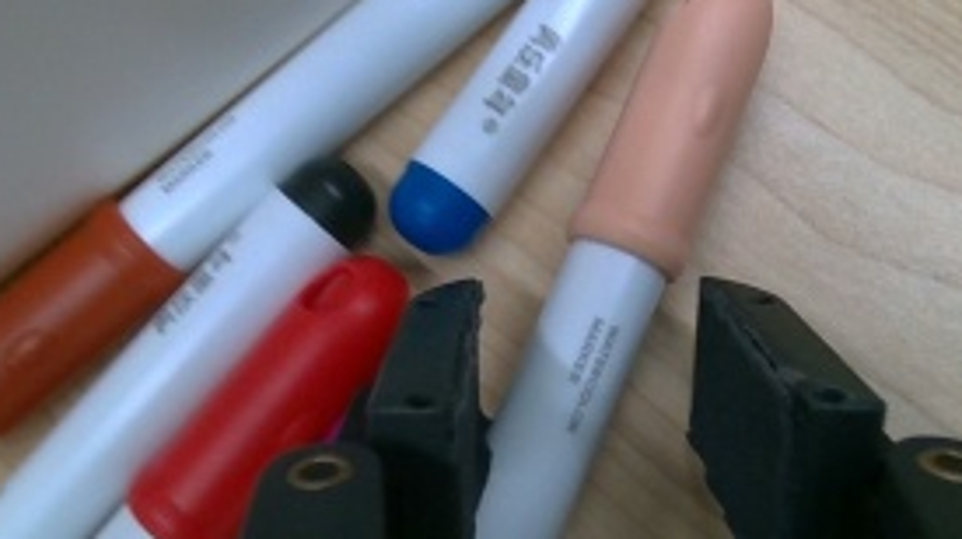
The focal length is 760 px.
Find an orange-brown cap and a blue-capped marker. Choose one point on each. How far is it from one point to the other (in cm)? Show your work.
Orange-brown cap: at (669, 141), depth ≈ 10.3 cm
Blue-capped marker: at (526, 85), depth ≈ 10.8 cm
Difference in the image plane ≈ 2.1 cm
Depth difference = 10.8 − 10.3 = 0.5 cm
Total distance = √(difference in the image plane² + depth difference²) = √(2.1² + 0.5²) = 2.2 cm
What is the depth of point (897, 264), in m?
0.110
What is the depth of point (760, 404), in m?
0.074
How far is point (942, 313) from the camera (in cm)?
10.8
